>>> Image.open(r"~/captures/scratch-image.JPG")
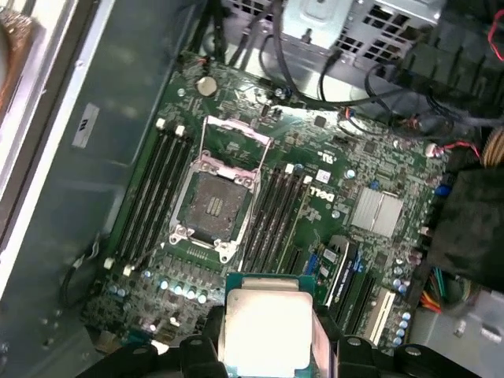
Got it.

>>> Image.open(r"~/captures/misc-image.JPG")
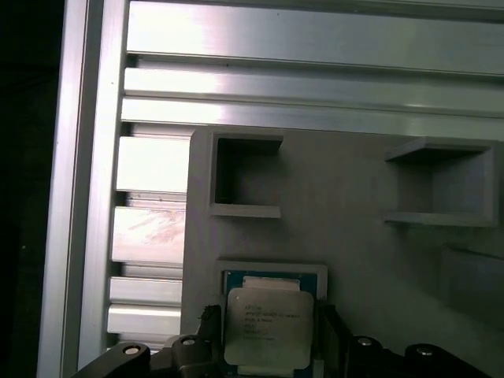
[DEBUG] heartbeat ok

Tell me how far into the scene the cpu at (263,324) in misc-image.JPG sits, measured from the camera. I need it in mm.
152 mm
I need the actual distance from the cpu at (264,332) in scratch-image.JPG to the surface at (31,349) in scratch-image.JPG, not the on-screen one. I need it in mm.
182 mm
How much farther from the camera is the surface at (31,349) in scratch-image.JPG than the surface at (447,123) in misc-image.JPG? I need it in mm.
39 mm
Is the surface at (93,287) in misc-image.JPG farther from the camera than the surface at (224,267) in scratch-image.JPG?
no
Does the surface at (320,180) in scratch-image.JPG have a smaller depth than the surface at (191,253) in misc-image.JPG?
no
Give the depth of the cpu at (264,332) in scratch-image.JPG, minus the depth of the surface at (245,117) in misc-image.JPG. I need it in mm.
-28 mm
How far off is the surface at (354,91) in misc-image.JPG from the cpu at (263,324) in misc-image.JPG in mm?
138 mm
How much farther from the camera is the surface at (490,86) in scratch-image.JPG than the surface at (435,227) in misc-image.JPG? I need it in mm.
88 mm
